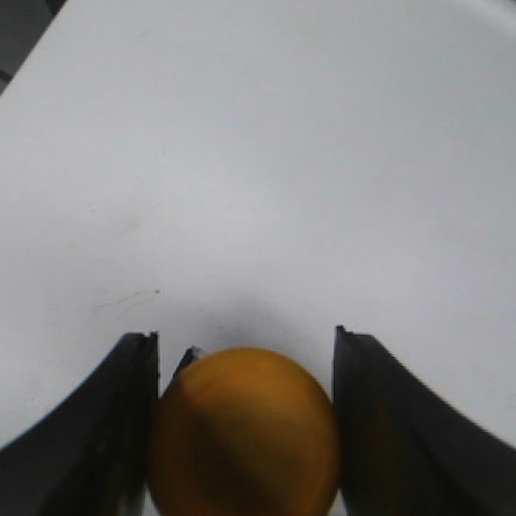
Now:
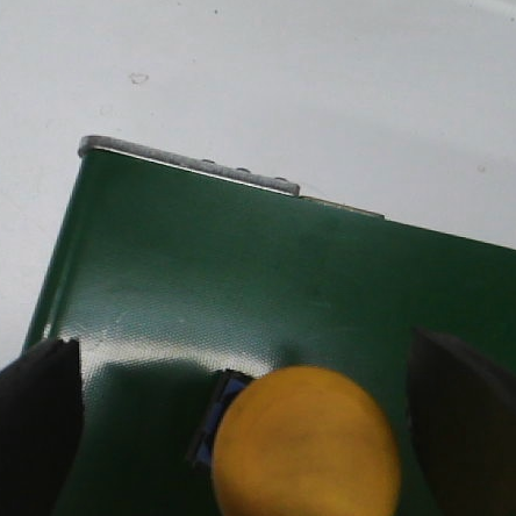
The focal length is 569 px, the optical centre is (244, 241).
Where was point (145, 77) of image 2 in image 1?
out of view
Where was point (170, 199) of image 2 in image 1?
out of view
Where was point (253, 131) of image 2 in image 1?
out of view
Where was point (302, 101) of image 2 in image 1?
out of view
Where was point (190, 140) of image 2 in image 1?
out of view
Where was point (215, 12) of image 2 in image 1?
out of view
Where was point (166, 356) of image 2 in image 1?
out of view
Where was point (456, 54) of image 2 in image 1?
out of view
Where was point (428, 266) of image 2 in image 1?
out of view
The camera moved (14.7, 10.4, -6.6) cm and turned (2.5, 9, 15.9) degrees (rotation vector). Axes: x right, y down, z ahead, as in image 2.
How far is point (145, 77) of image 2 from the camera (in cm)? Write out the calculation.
Same point in image 1: out of view, so can't triangulate
Estimated depth: about 28.6 cm
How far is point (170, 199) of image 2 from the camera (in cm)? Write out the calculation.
Same point in image 1: out of view, so can't triangulate
Estimated depth: about 20.0 cm
